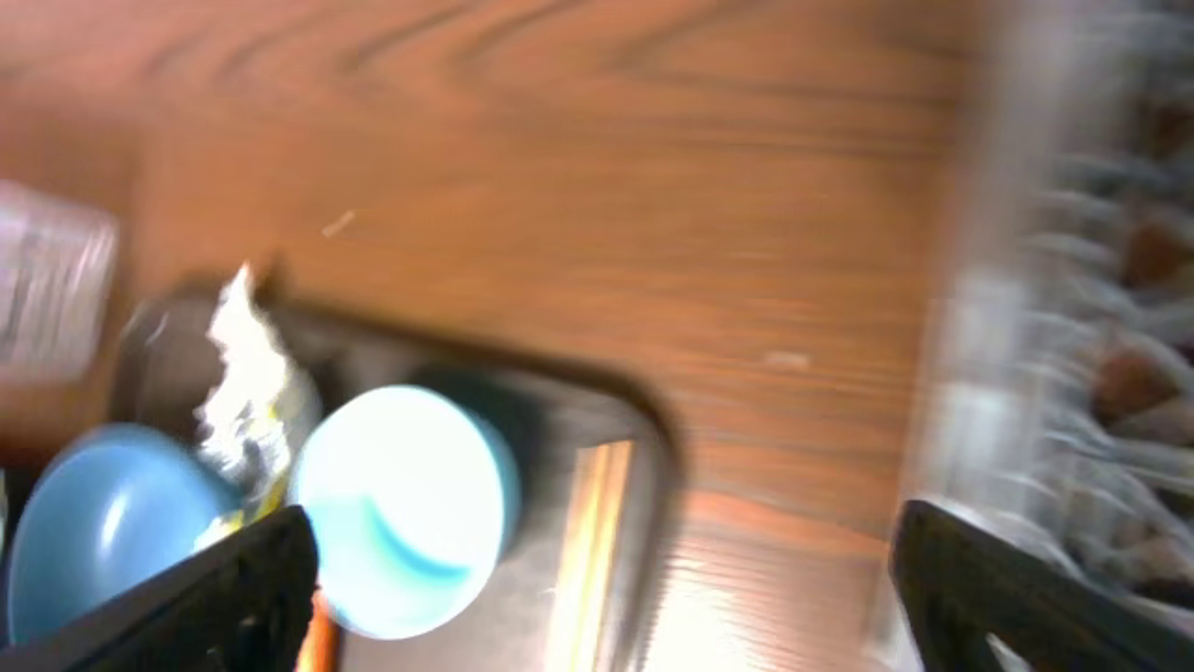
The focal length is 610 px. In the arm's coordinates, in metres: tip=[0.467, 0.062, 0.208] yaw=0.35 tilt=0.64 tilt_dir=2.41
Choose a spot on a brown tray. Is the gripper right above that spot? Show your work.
Brown tray: at (562, 407)
Going straight down, the gripper lands at: (737, 457)
Gap right in the image ≈ -0.091 m
Gap up in the image ≈ 0.025 m
Image right, in the arm's axes = (cos(yaw), sin(yaw)) = (cos(0.35), sin(0.35)) = (0.939, 0.343)
Image up, in the arm's axes = (-sin(yaw), cos(yaw)) = (-0.343, 0.939)
Move = gap right × image right + gap up × image up = -0.091 × (0.939, 0.343) + 0.025 × (-0.343, 0.939) = (-0.094, -0.008) m
New position = tip + move = (0.467, 0.062) + (-0.094, -0.008) = (0.373, 0.054) m
Length of the move = √((-0.094)² + (-0.008)²) = 0.094 m
Lined up (within 0.02 m)? 0.094 ≥ 0.02, so no
